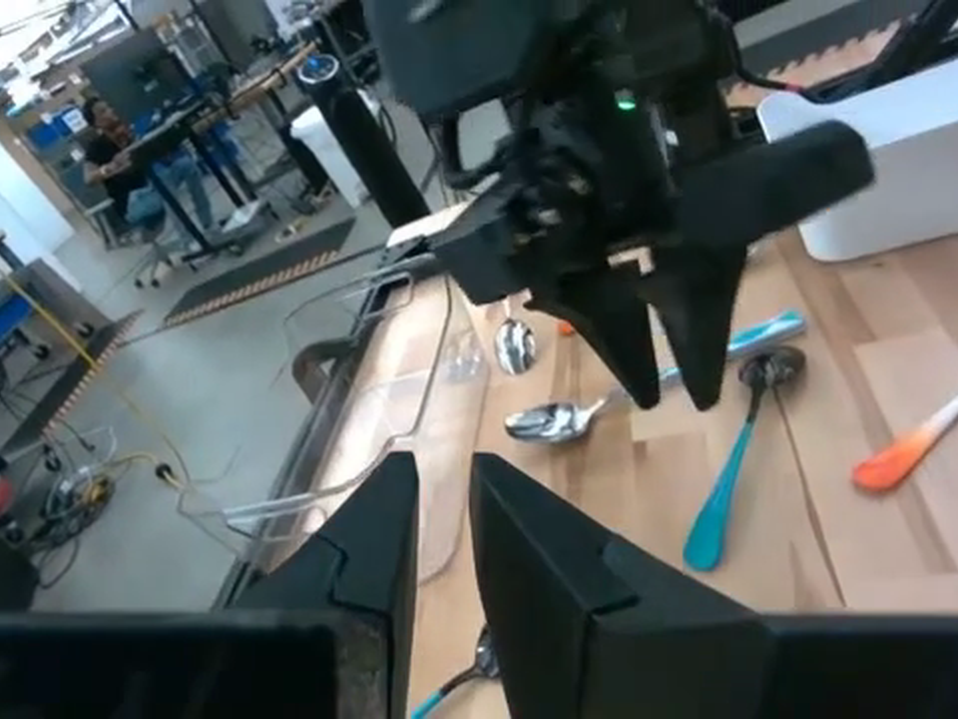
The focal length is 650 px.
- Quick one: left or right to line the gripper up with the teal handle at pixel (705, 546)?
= right
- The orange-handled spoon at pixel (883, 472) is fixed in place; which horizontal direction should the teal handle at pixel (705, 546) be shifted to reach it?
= right
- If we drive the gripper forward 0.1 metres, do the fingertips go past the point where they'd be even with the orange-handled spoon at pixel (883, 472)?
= No
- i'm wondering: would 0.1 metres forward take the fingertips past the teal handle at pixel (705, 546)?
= No
